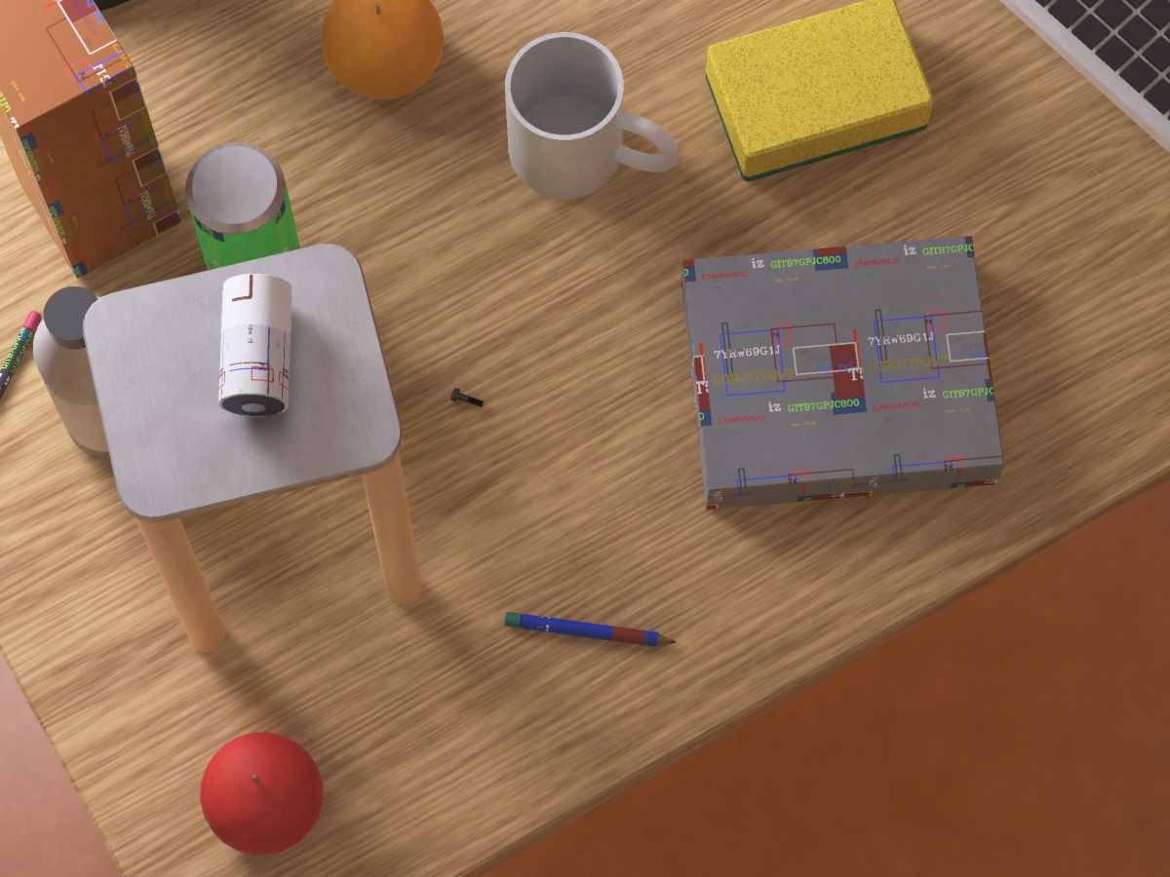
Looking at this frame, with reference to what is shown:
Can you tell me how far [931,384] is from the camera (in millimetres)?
1743

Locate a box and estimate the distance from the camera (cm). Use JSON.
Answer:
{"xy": [80, 132], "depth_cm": 164.9}

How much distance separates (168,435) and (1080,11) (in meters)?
0.64

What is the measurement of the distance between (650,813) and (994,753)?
0.29m

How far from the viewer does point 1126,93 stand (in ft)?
5.98

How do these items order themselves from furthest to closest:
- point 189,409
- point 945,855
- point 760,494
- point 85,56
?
point 945,855, point 760,494, point 85,56, point 189,409

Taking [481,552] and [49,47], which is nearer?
[49,47]

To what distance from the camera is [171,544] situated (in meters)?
1.54

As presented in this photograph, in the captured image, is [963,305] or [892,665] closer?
[963,305]

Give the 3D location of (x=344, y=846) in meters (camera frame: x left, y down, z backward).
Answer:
(0.129, 0.218, -1.694)

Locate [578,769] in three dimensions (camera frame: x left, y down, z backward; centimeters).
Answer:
(0.3, 17.9, -170.7)

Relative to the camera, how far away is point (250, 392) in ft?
4.87

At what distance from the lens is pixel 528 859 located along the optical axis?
2641 mm

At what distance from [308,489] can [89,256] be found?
183 millimetres

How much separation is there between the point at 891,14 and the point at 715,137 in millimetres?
123

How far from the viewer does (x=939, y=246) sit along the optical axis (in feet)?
5.81

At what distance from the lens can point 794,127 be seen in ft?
5.88

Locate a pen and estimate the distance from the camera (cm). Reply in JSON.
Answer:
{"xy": [586, 629], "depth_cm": 172.5}

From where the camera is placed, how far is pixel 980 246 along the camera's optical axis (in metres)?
1.81
